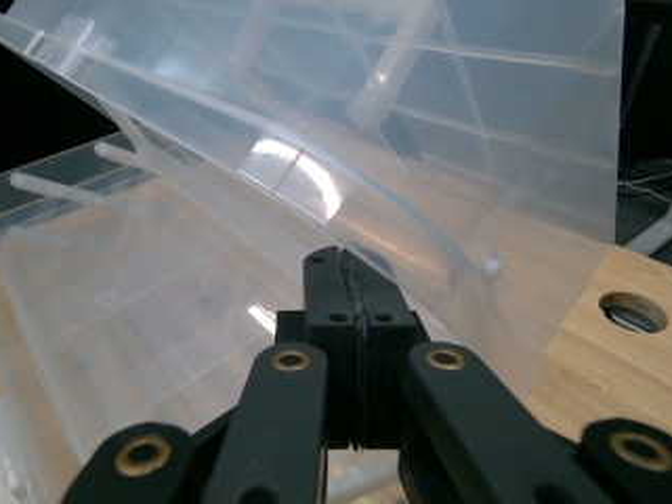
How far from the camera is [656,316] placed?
1.338 ft

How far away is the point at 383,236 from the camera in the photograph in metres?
0.09

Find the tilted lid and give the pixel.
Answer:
(404, 124)

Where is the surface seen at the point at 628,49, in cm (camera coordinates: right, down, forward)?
(107.7, -74.9, 175.4)

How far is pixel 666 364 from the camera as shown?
361mm

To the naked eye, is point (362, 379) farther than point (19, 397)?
No

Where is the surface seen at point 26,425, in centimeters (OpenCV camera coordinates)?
(-16.4, 9.2, 22.9)

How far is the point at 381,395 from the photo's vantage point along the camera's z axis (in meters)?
0.08

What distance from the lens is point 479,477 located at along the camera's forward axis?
0.05 meters

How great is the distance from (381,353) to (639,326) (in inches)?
16.00

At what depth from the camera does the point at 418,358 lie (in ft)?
0.24

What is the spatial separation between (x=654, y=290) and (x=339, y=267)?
423 millimetres

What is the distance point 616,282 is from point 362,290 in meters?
0.42

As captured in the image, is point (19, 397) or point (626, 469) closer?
point (626, 469)

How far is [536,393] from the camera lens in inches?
13.47

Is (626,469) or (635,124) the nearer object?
(626,469)

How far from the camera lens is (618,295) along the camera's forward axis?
1.393 ft

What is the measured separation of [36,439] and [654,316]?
1.533ft
